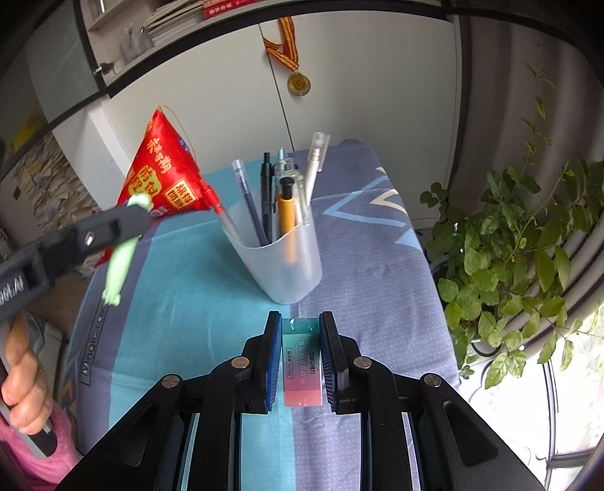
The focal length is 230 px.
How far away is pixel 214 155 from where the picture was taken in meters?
0.63

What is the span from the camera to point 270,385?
0.07 metres

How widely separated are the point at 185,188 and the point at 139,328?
0.23 m

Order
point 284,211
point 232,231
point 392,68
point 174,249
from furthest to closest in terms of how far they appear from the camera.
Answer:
point 392,68 → point 174,249 → point 232,231 → point 284,211

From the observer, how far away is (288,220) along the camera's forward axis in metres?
0.16

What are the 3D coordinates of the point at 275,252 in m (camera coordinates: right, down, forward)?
(-0.018, -0.005, 0.171)

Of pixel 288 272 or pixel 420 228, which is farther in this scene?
pixel 420 228

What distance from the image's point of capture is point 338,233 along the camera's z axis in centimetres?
28.1

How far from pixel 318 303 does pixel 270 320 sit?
0.13m

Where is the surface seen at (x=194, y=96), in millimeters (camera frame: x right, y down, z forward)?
(-284, -439, 472)

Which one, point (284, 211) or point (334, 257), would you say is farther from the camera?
point (334, 257)

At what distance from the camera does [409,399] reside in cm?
6.3

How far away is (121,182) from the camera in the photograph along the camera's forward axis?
1.931 feet

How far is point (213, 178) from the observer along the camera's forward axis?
0.45 metres

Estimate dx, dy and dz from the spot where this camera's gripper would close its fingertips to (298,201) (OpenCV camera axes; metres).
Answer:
(-0.002, -0.075, 0.024)

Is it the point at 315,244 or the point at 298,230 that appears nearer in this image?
the point at 298,230

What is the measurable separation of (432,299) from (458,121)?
0.68 m

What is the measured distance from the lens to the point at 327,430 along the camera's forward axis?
0.15 meters

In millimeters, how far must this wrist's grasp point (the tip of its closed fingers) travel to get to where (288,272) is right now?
73

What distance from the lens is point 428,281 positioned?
217 mm

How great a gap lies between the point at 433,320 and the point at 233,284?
0.730 ft

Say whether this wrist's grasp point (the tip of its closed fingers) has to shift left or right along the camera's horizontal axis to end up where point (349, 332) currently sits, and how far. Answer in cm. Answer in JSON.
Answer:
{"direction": "right", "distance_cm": 4.5}

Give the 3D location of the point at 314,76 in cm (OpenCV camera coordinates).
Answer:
(3.7, -46.1, 45.6)

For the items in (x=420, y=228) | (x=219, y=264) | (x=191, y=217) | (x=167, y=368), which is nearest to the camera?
(x=167, y=368)

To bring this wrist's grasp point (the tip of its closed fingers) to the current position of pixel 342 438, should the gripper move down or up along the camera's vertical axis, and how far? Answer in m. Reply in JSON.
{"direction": "down", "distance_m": 0.111}

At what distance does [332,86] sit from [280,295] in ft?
1.82

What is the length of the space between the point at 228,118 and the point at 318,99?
0.819 feet
